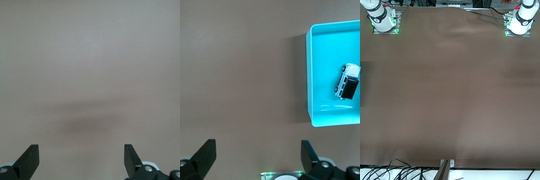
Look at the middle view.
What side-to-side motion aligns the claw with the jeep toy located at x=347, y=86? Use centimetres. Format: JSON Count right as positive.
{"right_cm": 28.3}

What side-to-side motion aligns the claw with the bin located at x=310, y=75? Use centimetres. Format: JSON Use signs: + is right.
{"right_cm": 14.5}

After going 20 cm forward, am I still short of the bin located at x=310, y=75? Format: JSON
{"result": true}

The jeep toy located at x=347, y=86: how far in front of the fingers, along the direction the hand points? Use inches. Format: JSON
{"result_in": 13.2}

